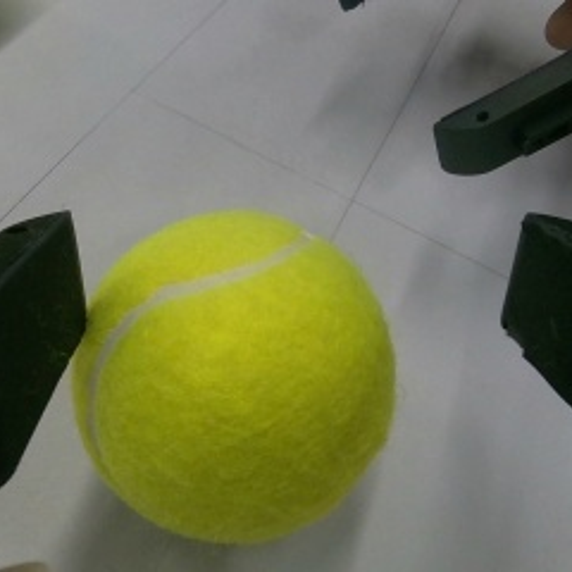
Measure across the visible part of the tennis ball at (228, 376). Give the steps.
Real size ≈ 5.6 cm
Endpoints: (72, 376), (394, 376)
Size in pixels = 394 − 72 = 322 px
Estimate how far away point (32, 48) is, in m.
0.199
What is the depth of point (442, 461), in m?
0.145
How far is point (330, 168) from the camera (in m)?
0.195
